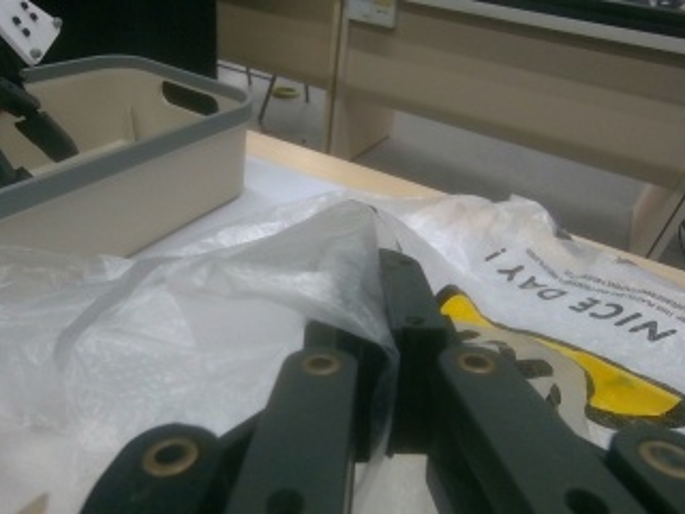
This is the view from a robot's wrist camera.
Q: i need the depth for the spot at (619, 116)
A: 1.4 meters, roughly.
Q: How much more depth does the spot at (591, 174) have than the spot at (444, 106)?
A: The spot at (591, 174) is farther by 0.6 meters.
Q: What distance separates the spot at (591, 174) from the spot at (619, 116)?
A: Estimated: 1.0 meters.
Q: Is the spot at (585, 125) nearer the camera than the spot at (88, 476), or is it the reverse?
A: That would be the spot at (88, 476).
Q: Depth ordering question: the spot at (39, 461) in front of the spot at (604, 37) relative to the camera? Reply YES or NO.
A: YES
